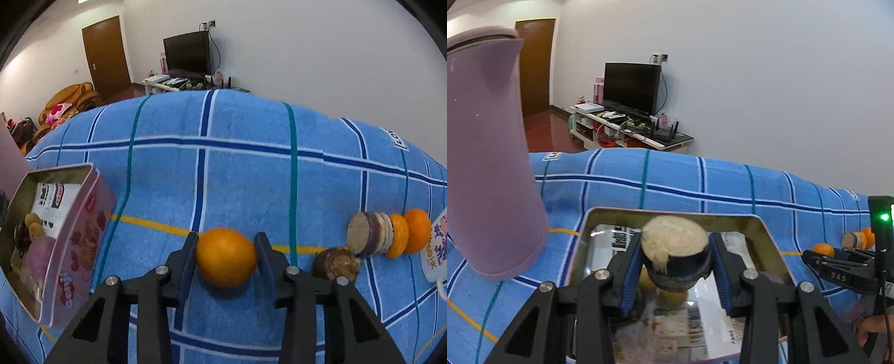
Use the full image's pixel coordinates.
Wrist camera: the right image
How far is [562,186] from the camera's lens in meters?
0.24

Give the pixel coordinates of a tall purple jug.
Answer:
[476,161]

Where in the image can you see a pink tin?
[669,211]

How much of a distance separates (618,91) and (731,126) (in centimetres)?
118.5

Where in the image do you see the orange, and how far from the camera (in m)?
(823, 249), 0.207 m

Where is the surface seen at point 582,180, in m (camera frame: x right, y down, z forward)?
(-0.118, -0.003, 0.240)

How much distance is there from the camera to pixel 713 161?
29.3cm

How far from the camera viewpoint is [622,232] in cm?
21.2

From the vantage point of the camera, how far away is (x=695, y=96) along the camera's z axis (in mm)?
1427

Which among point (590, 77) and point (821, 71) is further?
point (590, 77)

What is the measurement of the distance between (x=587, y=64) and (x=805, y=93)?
2.62m

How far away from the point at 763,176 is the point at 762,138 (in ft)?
3.56

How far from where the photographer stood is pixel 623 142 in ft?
5.24

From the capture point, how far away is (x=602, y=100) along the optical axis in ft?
6.65

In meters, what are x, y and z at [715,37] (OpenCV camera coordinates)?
(0.326, -1.083, 1.124)

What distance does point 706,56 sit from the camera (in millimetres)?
1232

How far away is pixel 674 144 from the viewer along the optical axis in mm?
1408

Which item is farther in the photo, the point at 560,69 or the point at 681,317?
the point at 560,69

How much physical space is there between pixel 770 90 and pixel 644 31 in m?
1.33

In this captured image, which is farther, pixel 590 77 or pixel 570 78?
pixel 570 78
